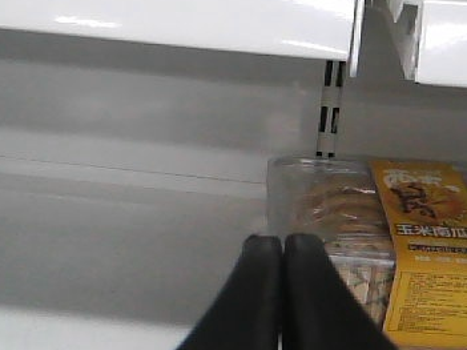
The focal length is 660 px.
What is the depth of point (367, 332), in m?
0.084
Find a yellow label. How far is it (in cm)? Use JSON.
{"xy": [449, 272], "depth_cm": 44.2}
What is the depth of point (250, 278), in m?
0.098
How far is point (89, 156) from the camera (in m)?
0.685
